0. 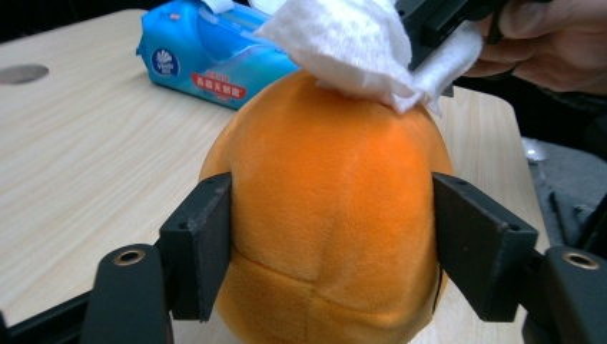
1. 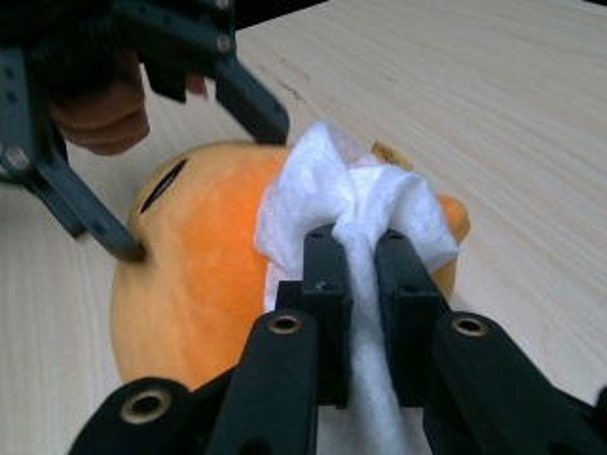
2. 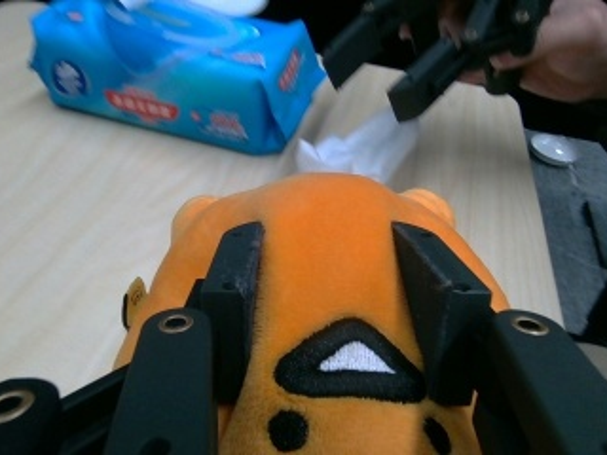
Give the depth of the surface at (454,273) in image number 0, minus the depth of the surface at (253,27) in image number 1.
-43.1 centimetres
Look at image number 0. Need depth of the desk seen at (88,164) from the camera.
about 23.8 centimetres
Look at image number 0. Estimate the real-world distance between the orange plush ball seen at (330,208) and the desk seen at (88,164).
about 23.9 centimetres
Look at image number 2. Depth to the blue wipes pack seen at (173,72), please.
about 28.1 centimetres
